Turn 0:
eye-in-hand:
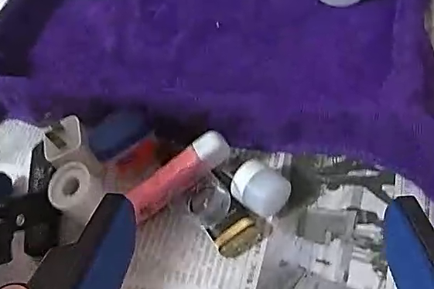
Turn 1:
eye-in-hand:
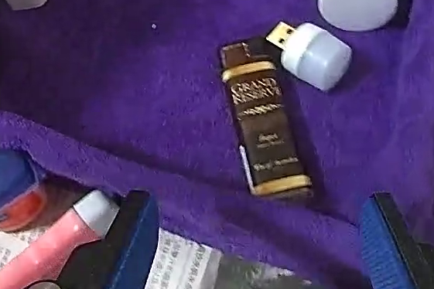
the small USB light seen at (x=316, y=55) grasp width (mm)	23
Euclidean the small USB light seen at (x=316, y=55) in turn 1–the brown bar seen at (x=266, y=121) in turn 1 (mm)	34
